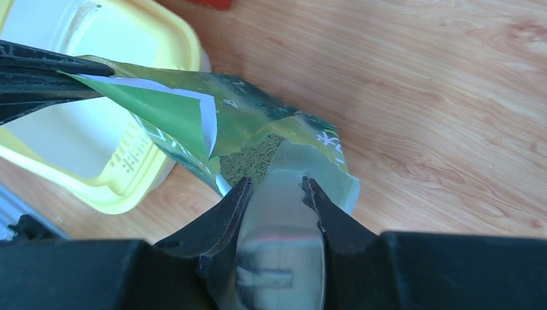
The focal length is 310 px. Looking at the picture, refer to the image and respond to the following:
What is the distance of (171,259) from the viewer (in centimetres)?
4.3

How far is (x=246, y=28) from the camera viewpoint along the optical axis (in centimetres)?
43.0

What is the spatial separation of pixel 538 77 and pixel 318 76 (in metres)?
0.242

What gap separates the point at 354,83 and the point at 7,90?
34.8 centimetres

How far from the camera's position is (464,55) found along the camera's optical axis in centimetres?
34.5

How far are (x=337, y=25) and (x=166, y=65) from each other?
221 mm

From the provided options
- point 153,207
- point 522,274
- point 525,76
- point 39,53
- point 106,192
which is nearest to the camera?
point 522,274

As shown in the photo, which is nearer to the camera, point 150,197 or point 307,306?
point 307,306

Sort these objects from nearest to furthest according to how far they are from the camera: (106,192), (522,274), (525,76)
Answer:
(522,274)
(525,76)
(106,192)

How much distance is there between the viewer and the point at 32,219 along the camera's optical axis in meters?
0.562

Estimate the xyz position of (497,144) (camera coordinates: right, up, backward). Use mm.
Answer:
(252, 12, -337)

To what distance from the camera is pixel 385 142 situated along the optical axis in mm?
375

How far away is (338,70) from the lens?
1.284 ft

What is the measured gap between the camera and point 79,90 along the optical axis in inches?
4.98

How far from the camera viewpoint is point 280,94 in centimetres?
41.6

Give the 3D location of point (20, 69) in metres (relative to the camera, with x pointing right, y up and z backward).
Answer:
(-0.092, 0.031, -0.110)

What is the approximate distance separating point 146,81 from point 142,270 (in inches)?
4.89

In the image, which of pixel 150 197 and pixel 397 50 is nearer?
pixel 397 50

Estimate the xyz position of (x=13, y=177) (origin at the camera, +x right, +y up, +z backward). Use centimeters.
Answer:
(-50.3, -4.4, -58.9)

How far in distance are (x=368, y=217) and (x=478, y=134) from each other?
0.158 meters

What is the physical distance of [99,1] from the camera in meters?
0.355

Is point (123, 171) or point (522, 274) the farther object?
point (123, 171)
